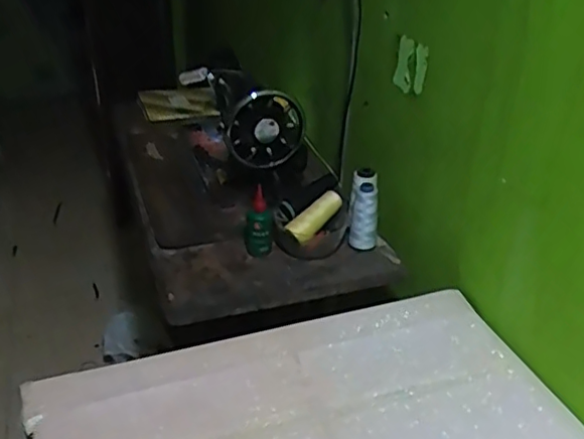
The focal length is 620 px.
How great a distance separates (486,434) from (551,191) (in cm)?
30.0

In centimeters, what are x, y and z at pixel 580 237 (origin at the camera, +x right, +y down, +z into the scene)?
(32.7, 2.0, 70.8)

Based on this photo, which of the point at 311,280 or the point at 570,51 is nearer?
the point at 570,51

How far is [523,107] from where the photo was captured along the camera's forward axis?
2.559 ft

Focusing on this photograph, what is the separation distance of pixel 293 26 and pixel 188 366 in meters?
0.86

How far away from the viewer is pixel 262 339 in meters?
0.84

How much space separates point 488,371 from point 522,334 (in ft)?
0.31

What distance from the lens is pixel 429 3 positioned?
0.98 m

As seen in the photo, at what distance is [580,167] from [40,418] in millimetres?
678

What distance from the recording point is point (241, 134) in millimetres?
1075

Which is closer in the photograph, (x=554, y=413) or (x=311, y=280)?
(x=554, y=413)

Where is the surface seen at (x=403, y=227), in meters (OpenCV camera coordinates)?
(0.192, 0.013, 1.074)

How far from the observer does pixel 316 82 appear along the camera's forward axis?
4.554ft

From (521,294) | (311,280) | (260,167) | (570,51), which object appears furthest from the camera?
(260,167)

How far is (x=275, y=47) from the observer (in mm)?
1386

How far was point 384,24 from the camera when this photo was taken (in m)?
1.09

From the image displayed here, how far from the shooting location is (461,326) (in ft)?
2.83

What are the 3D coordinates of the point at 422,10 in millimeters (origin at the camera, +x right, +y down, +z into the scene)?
(211, -338, 1010)

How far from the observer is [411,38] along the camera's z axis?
1.01m

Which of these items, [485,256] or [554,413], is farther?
[485,256]

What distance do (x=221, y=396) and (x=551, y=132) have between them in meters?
0.50

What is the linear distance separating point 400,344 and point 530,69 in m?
0.39

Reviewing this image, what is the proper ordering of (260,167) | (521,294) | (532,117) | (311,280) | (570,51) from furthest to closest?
1. (260,167)
2. (311,280)
3. (521,294)
4. (532,117)
5. (570,51)
